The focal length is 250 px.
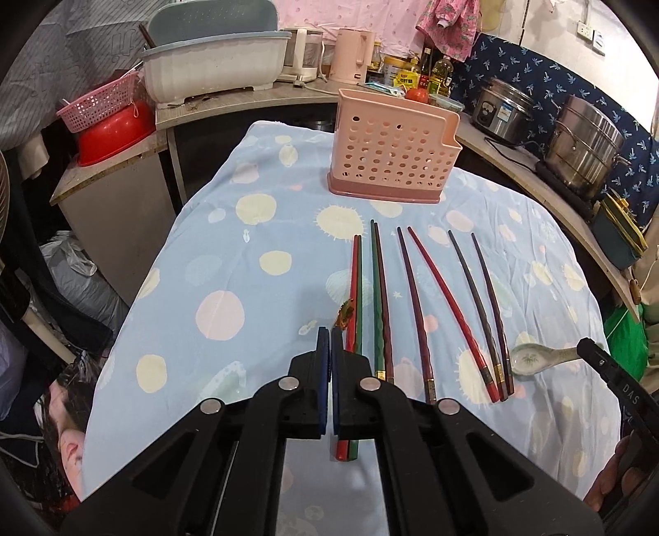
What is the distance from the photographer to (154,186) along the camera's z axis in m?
0.514

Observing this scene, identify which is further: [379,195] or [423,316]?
[379,195]

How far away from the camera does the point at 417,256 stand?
11.56 inches

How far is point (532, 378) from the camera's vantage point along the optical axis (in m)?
0.198

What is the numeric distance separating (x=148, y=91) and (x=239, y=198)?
492 millimetres

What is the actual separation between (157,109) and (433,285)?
73.1cm

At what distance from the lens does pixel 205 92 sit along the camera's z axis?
482 millimetres

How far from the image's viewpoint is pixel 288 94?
0.547 meters

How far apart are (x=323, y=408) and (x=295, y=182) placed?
333 millimetres

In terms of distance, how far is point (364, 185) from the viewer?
1.139 ft

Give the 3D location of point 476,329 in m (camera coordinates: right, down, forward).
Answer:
(0.158, 0.067, 0.236)

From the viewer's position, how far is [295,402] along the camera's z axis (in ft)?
0.240

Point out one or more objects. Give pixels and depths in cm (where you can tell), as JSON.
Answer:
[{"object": "pink basket", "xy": [100, 104]}, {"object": "blue spotted tablecloth", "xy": [255, 264], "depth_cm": 25.1}, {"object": "rice cooker", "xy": [503, 109], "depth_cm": 66.7}, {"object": "white tub", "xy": [214, 70], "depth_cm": 43.8}, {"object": "gold flower-headed spoon", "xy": [346, 312]}, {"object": "pink perforated utensil holder", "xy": [391, 149], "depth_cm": 30.2}]

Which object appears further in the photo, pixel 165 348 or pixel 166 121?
pixel 166 121

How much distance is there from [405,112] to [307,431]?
0.321m

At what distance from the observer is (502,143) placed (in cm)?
77.0

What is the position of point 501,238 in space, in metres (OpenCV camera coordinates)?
(0.279, -0.047, 0.343)

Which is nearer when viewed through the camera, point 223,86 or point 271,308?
point 271,308
